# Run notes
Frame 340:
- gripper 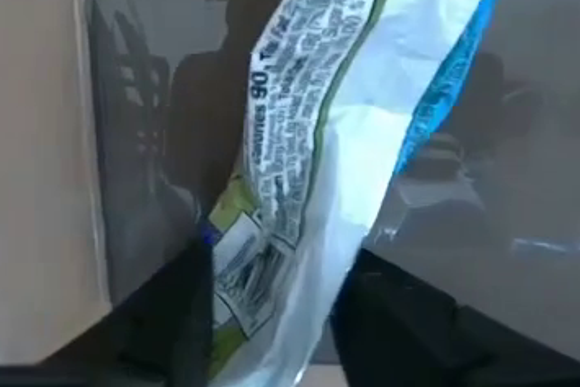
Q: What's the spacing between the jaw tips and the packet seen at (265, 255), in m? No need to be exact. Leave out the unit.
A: 0.01
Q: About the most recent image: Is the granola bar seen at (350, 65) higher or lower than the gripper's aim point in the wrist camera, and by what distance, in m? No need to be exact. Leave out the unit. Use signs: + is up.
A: +0.04
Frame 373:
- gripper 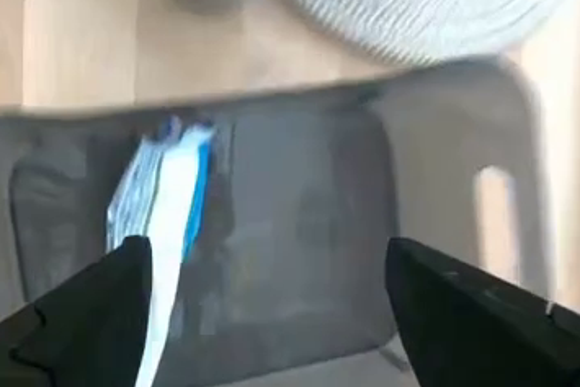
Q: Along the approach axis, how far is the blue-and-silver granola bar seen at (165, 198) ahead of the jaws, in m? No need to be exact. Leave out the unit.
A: 0.09
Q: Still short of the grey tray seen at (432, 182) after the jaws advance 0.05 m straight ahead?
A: yep
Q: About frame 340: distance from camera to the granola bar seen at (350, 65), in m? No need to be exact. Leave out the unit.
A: 0.09
